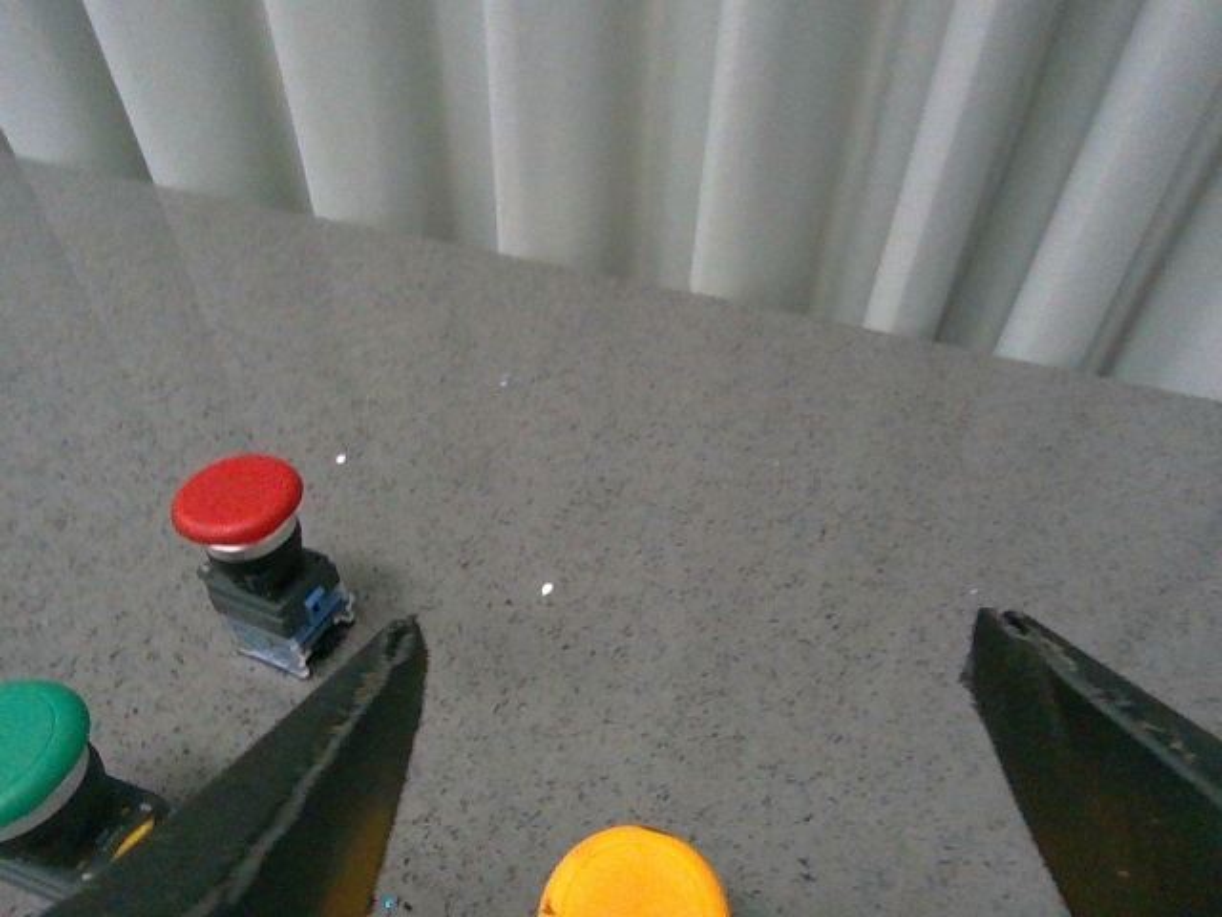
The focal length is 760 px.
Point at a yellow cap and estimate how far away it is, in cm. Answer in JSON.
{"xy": [631, 877], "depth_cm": 15.4}
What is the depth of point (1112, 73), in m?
0.37
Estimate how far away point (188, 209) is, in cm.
58.3
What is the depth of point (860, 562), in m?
0.32
